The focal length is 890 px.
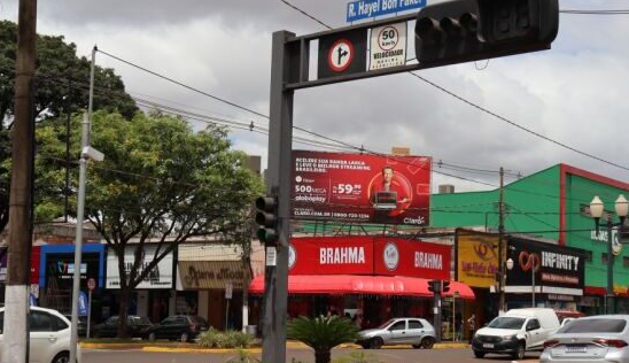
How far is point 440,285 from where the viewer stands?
42.1 metres

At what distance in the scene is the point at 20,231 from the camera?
1205cm

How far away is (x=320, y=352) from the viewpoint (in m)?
19.0

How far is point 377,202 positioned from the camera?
174ft

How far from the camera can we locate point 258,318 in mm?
52006

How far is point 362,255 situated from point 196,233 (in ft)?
32.8

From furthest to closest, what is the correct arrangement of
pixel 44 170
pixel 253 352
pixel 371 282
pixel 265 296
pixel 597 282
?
pixel 597 282
pixel 371 282
pixel 44 170
pixel 253 352
pixel 265 296

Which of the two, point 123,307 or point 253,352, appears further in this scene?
point 123,307

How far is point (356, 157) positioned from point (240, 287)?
10260mm

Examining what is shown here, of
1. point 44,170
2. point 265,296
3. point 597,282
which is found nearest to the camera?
point 265,296

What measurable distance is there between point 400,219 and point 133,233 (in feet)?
62.6

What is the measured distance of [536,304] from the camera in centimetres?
5777

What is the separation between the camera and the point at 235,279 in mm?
49936

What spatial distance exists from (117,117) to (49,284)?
62.3 ft

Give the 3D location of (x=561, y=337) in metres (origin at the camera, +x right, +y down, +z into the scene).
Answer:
(4.77, 3.00, 17.22)

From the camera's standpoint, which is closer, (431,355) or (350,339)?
(350,339)

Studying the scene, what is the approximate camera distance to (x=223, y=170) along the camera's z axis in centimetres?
3857

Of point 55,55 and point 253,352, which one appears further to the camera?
point 55,55

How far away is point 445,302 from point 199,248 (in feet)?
48.0

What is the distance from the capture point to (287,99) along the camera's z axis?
15581 millimetres

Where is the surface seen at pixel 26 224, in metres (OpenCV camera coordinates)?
(-3.93, 0.59, 12.16)

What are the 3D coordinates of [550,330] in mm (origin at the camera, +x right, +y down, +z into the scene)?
(9231, 5819, 34940)

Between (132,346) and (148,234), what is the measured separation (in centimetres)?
638
